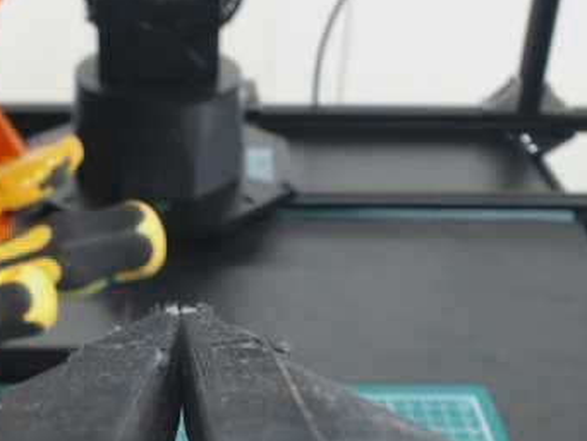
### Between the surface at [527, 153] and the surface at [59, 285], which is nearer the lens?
The surface at [59, 285].

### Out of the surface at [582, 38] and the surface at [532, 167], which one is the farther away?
The surface at [582, 38].

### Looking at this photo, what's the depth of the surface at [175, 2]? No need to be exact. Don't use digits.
Thirty inches.

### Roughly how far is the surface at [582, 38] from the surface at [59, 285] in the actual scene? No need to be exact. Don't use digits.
Sixty-nine inches.

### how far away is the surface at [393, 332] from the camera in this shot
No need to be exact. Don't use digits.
Twenty-seven inches.

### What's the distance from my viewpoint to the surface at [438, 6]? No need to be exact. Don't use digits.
Seventy-six inches.

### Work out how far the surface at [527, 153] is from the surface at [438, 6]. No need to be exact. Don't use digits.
Forty-one inches.

